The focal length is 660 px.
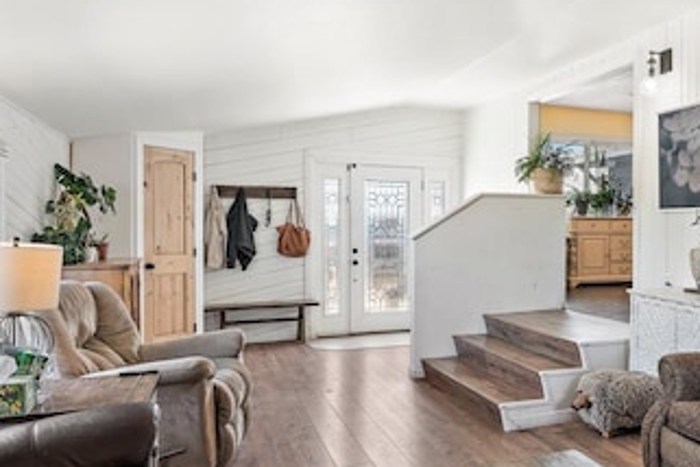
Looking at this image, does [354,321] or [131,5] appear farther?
[354,321]

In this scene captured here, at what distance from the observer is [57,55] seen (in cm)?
360

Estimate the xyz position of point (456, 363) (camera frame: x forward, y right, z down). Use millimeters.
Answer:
(5273, 880, 1046)

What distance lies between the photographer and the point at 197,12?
3.21 metres

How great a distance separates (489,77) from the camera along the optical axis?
5926 millimetres

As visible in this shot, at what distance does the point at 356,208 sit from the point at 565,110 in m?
2.60

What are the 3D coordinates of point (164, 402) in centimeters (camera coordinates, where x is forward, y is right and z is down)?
(334, -82, 79)

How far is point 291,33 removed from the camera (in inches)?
149

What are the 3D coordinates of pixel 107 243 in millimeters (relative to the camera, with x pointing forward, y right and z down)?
(6154, -1972, 78)

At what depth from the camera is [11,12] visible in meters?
2.92

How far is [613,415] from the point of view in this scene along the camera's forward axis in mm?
3668

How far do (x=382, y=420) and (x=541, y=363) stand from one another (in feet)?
3.70

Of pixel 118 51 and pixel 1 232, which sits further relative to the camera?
pixel 1 232

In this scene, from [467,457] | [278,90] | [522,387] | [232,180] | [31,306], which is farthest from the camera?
[232,180]

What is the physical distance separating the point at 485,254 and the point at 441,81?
173cm

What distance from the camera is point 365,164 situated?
7.69 m

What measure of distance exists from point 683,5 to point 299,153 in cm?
461

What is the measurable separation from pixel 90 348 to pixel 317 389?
184 centimetres

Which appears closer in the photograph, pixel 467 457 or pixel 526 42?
pixel 467 457

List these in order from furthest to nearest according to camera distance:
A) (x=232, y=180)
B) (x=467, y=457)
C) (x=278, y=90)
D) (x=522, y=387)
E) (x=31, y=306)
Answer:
(x=232, y=180), (x=278, y=90), (x=522, y=387), (x=467, y=457), (x=31, y=306)

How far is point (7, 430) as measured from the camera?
7.76ft

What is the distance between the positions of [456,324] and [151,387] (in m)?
3.13

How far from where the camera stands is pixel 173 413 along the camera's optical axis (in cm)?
335
